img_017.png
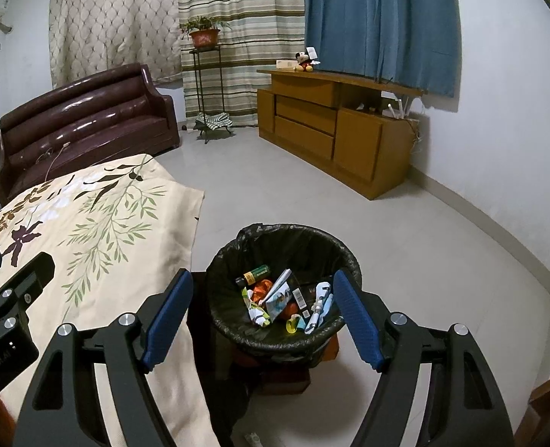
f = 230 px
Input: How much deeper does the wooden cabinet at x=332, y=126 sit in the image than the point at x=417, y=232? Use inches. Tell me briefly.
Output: The wooden cabinet at x=332, y=126 sits 9.5 in further back.
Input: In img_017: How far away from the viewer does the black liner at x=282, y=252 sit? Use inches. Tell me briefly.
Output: It's 17.5 in away.
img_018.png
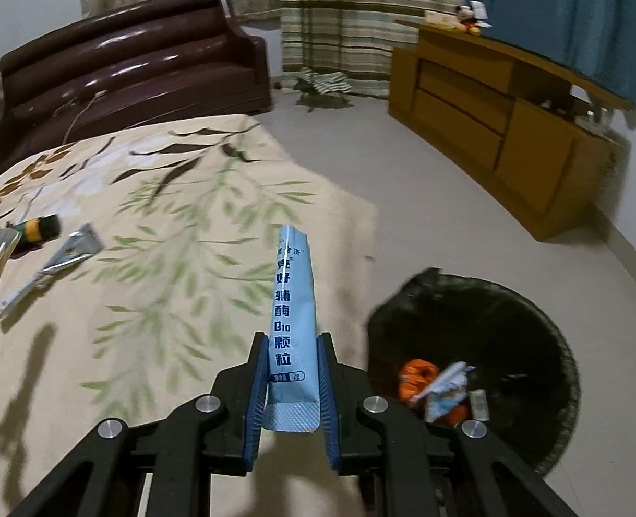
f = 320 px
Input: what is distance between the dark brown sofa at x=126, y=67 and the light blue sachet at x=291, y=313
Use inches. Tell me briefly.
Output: About 93.3 in.
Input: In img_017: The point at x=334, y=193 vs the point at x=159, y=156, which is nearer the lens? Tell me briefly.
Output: I'd say the point at x=334, y=193.
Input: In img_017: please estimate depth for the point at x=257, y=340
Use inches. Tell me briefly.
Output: It's 11.1 in away.
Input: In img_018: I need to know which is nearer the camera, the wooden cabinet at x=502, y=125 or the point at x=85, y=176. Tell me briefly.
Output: The point at x=85, y=176, I think.
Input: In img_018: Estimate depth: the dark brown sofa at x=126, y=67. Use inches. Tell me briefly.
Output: 63.7 in, roughly.
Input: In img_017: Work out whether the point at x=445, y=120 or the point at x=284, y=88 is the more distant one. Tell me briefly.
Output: The point at x=284, y=88 is deeper.
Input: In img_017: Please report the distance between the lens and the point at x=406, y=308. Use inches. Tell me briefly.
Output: 30.9 in, roughly.
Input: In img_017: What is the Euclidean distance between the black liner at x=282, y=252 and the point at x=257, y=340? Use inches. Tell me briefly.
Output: Around 7.6 in, point to point.
